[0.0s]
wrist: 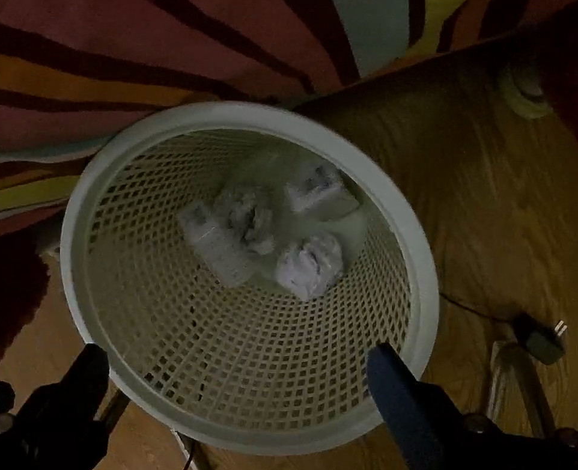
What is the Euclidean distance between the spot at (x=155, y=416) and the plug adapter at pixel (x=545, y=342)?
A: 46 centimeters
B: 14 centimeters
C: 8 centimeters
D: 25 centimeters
A
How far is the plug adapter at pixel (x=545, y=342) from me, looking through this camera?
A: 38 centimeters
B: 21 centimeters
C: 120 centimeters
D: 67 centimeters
A
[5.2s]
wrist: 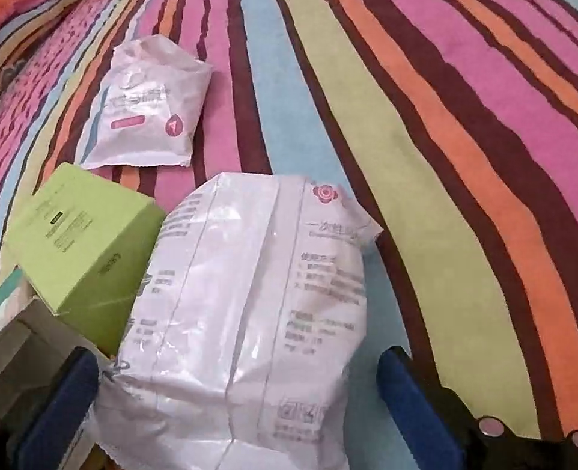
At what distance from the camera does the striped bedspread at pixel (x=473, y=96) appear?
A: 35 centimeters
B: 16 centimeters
B
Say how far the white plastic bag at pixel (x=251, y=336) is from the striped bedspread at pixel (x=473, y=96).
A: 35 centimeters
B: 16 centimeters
B
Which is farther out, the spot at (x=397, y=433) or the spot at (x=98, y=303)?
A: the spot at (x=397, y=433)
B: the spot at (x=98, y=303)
B
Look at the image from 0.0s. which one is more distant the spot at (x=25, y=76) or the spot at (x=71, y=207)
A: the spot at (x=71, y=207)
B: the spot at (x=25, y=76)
A
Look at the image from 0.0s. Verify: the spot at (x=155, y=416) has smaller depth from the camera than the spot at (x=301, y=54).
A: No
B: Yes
A
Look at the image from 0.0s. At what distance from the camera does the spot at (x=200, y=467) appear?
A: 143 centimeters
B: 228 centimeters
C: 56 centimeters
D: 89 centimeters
C
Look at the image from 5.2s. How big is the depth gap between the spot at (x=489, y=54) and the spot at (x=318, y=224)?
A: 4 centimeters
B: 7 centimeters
B
